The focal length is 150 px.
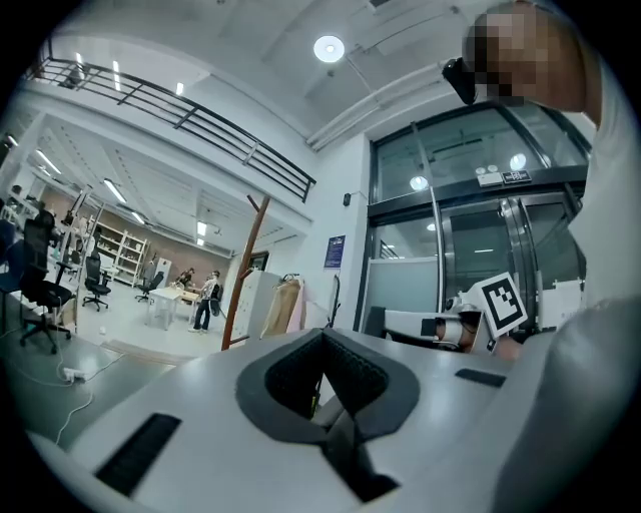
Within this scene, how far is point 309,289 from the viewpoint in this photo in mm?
1573

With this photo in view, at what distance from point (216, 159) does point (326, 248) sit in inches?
79.68

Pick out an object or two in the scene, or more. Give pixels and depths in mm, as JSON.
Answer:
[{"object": "coat rack pole", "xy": [242, 272], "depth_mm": 608}]

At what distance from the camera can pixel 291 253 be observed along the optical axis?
2889mm

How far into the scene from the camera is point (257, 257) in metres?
5.25

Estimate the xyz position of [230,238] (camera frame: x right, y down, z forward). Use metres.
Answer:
(-3.081, -0.578, 4.748)

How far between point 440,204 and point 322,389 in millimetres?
2673

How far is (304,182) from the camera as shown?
3.03 metres

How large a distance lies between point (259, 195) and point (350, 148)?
2041 millimetres

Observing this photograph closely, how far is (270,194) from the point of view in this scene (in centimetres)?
222.4

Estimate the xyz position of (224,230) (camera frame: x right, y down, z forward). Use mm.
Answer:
(-2888, -751, 4103)

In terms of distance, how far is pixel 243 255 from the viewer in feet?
2.06

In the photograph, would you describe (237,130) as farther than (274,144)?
No

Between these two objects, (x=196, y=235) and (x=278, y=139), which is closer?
(x=278, y=139)

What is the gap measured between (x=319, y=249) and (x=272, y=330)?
1.31 m

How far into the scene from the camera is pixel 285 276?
207.3 centimetres

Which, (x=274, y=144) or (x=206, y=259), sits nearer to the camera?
(x=274, y=144)

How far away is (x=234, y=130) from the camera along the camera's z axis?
2014mm
